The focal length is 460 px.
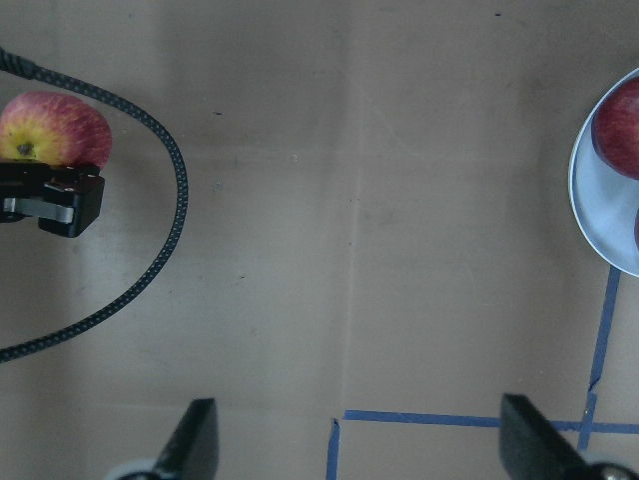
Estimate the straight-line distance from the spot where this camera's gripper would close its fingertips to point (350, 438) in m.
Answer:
0.313

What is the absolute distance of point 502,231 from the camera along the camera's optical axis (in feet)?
1.319

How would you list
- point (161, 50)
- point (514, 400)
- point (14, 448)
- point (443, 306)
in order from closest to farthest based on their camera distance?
1. point (514, 400)
2. point (161, 50)
3. point (443, 306)
4. point (14, 448)

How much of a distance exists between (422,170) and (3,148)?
1.027ft

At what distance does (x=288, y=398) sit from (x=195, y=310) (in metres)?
0.120

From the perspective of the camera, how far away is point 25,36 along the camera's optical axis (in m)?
0.375

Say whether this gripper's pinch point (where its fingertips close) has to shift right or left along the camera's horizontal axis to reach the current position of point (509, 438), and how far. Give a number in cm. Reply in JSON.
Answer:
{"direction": "right", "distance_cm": 4.4}

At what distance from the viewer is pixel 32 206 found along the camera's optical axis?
0.280 meters

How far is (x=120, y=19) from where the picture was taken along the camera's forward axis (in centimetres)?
37.2

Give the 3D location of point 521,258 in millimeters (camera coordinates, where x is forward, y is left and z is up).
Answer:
(407, -176, -15)

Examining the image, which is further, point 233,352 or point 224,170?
point 233,352

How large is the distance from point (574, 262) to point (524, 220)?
6.0 cm

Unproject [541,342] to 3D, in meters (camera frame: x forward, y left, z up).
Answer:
(0.422, -0.201, -0.092)

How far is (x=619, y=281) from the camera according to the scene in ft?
1.342

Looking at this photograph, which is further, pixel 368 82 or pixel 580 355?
pixel 580 355

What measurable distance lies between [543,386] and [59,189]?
42.9 centimetres

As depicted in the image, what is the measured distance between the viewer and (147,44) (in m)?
0.375

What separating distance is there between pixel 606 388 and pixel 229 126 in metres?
0.417

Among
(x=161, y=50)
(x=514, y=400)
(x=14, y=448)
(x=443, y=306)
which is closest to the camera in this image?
(x=514, y=400)

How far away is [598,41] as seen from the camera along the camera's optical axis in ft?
1.214

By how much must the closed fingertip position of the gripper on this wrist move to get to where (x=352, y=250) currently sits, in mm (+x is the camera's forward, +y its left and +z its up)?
(247, -16, 50)

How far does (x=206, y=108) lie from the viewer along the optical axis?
1.262ft

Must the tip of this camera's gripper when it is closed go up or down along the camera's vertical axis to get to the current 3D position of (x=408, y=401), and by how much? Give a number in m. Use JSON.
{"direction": "down", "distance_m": 0.093}

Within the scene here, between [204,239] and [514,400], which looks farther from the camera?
[204,239]

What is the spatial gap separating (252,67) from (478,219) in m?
0.229

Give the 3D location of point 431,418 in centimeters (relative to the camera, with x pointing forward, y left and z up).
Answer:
(43.9, -10.5, -16.8)

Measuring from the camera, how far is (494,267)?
0.409 meters
